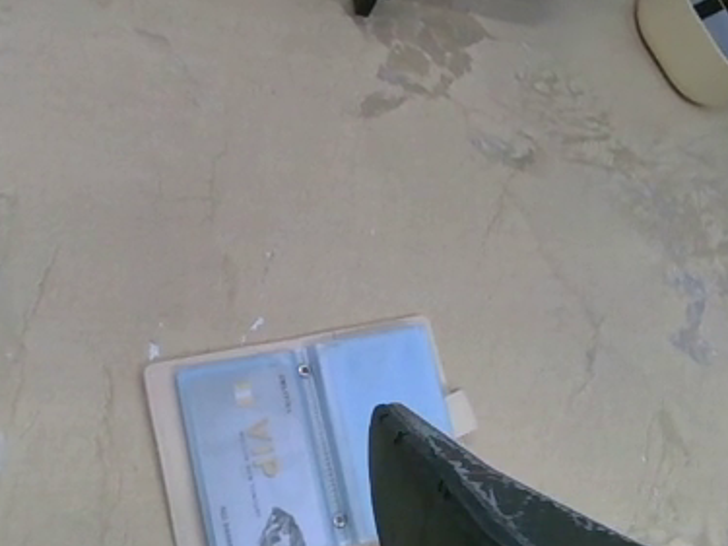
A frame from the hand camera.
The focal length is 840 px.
deeper of pixel (581, 117) and the holder at (179, 480): Pixel (581, 117)
est. distance the dish at (672, 32) to the holder at (179, 480): 17.0 in
the dish at (672, 32) depth: 22.9 in
farthest of pixel (509, 449) and pixel (94, 401): Pixel (509, 449)
pixel (523, 214) camera range: 19.9 in
camera range to pixel (66, 142): 14.8 in
